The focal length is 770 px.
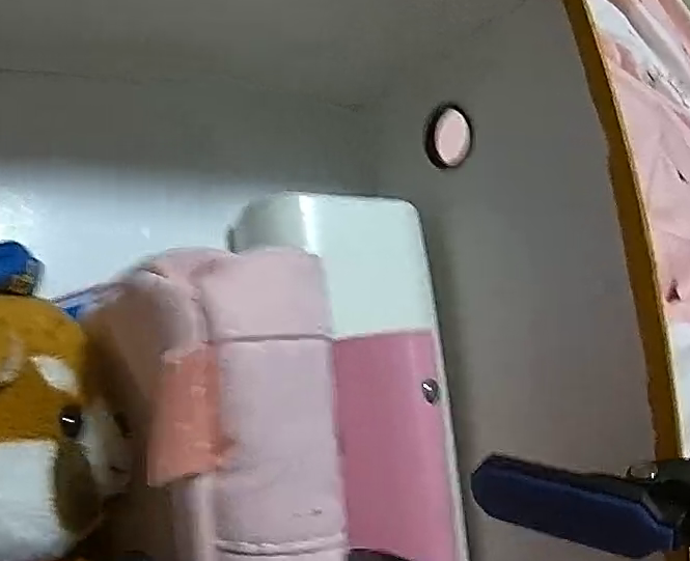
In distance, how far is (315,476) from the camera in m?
0.13

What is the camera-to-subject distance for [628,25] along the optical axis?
714mm

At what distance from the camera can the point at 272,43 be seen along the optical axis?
25.4cm

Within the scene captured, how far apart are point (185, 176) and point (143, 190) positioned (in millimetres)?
16

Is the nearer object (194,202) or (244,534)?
(244,534)

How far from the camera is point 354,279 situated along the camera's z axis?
0.26 meters

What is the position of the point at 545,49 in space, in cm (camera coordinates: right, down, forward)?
(6.6, -7.6, 23.9)

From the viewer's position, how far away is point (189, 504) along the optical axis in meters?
0.13

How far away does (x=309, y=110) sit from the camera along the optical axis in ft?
0.96

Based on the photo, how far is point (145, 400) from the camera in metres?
0.14

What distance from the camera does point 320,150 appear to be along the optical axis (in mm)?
290

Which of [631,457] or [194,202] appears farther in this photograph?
[194,202]

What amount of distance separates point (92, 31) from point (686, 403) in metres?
0.29

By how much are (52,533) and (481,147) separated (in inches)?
7.37

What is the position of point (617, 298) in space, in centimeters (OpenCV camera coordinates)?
(8.0, 0.3, 21.8)

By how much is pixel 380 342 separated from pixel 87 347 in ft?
0.28

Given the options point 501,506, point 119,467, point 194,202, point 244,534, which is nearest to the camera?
point 244,534

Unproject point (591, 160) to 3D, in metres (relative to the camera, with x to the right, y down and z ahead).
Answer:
(0.075, -0.038, 0.227)

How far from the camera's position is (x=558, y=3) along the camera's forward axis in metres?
0.23

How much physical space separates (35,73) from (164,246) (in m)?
0.07

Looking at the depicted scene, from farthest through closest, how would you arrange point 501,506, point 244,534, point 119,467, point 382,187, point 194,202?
point 382,187 → point 194,202 → point 501,506 → point 119,467 → point 244,534

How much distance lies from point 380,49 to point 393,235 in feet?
0.22

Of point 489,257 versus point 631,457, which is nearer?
point 631,457
